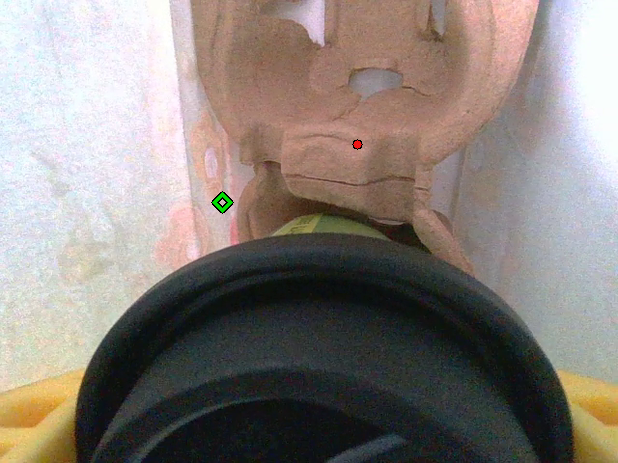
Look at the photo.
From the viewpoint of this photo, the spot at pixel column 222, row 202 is 0.187 m away.
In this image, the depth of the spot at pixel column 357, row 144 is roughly 0.110 m.
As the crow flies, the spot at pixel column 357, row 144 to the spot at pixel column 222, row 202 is 0.097 m.
